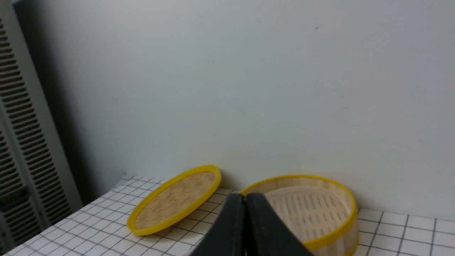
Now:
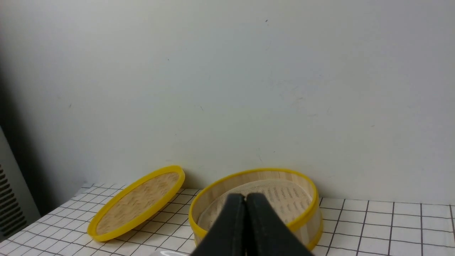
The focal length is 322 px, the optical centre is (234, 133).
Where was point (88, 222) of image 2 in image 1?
[127, 215]
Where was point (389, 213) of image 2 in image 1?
[430, 230]
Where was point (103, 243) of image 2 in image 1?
[141, 237]
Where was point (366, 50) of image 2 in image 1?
[416, 62]
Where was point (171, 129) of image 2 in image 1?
[209, 130]
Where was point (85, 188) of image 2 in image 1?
[125, 180]
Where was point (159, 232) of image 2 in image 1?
[194, 230]
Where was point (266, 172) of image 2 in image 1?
[302, 179]
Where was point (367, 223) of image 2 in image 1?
[405, 238]
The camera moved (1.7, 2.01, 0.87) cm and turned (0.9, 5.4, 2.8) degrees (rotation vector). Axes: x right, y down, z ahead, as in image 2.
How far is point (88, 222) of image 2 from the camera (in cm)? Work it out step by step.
Same point in image 1: (127, 215)
Lens distortion: small
With the camera's turn undone = (127, 215) rotated by (-0.9, -5.4, -2.8) degrees = (96, 230)
Parallax in x = 96 − 88 = 8 px, too small to triangulate
Depth by eye ≈ 81.2 cm
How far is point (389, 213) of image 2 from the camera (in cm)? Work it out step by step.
Same point in image 1: (430, 230)
Lens distortion: small
With the camera's turn undone = (430, 230) rotated by (-0.9, -5.4, -2.8) degrees = (396, 222)
Parallax in y = 222 − 213 = 9 px, too small to triangulate
Depth by eye ≈ 60.4 cm
